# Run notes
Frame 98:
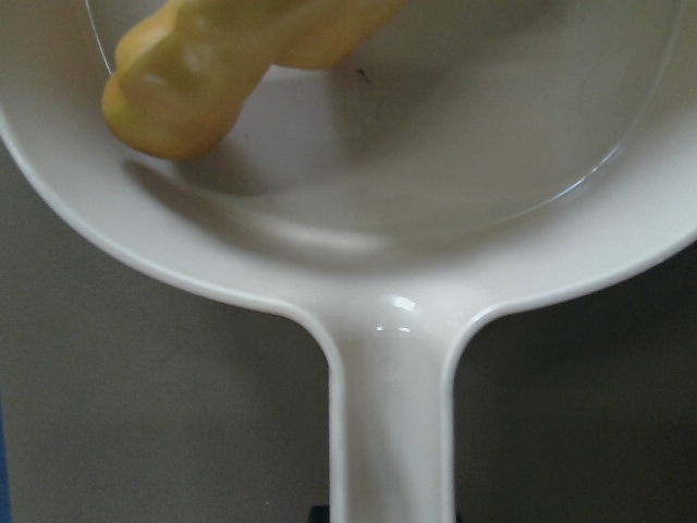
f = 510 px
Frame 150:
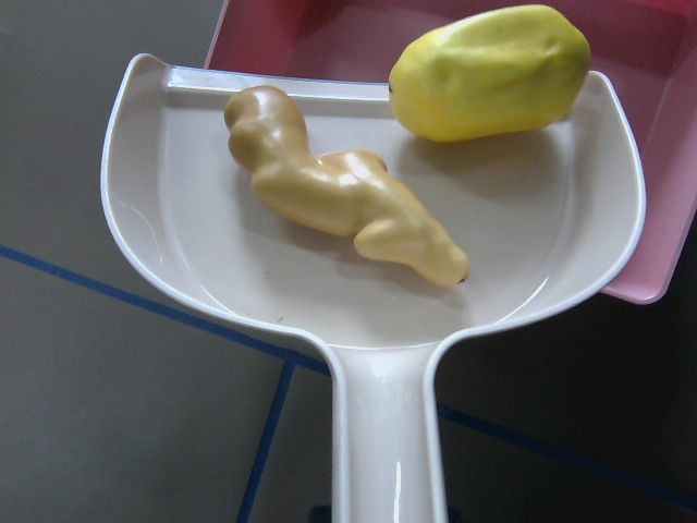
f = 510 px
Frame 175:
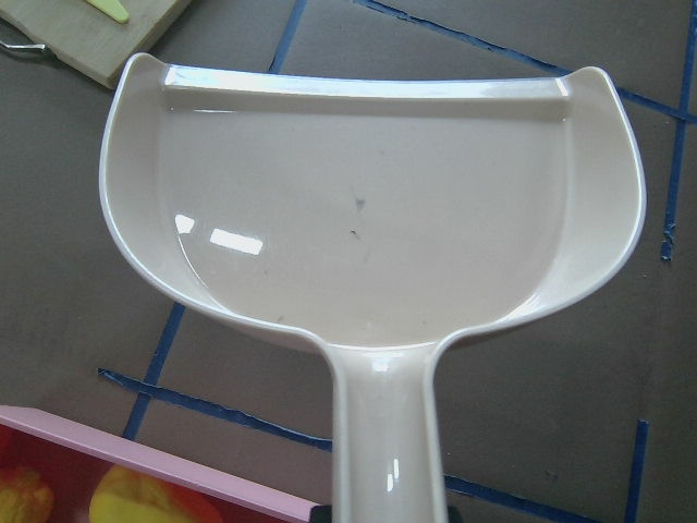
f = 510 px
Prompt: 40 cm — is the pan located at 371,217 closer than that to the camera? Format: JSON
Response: {"answer": true}

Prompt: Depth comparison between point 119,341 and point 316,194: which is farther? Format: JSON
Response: {"answer": "point 119,341"}

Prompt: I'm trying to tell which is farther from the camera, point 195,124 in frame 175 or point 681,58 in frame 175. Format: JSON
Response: {"answer": "point 681,58 in frame 175"}

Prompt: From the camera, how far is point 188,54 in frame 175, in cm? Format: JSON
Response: {"answer_cm": 46}

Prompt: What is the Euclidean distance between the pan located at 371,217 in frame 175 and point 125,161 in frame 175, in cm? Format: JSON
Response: {"answer_cm": 11}

